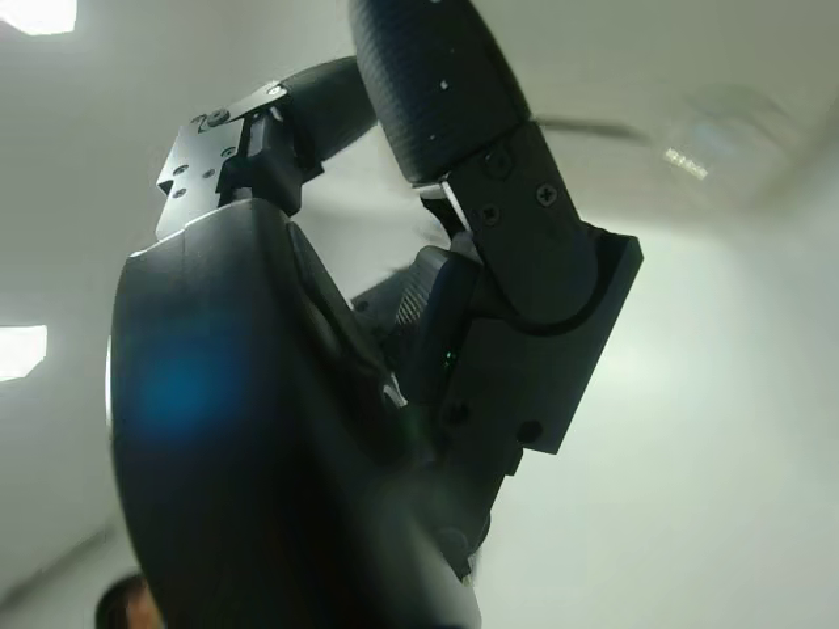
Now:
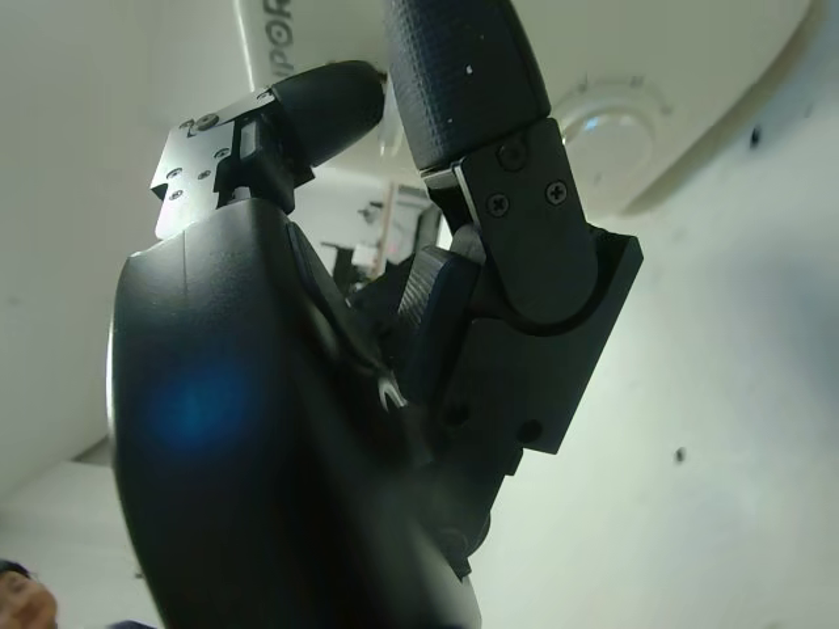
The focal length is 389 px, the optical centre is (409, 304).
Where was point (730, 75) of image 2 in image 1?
out of view
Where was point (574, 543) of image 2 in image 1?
[721, 586]
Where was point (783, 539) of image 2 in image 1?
out of view
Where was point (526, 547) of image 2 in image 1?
[659, 589]
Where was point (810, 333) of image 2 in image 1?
out of view
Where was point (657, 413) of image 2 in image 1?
[823, 447]
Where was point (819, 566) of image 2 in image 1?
out of view
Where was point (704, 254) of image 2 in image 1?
out of view
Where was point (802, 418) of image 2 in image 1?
out of view
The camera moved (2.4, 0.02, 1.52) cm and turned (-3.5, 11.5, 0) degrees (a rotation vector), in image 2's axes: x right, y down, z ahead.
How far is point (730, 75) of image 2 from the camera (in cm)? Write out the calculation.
Match in image 1: out of view, so can't triangulate
Estimated depth ≈ 12.5 cm
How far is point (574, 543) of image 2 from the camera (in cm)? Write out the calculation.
Match in image 1: (721, 586)
Lens distortion: too large to triangulate
Estimated depth ≈ 19.2 cm
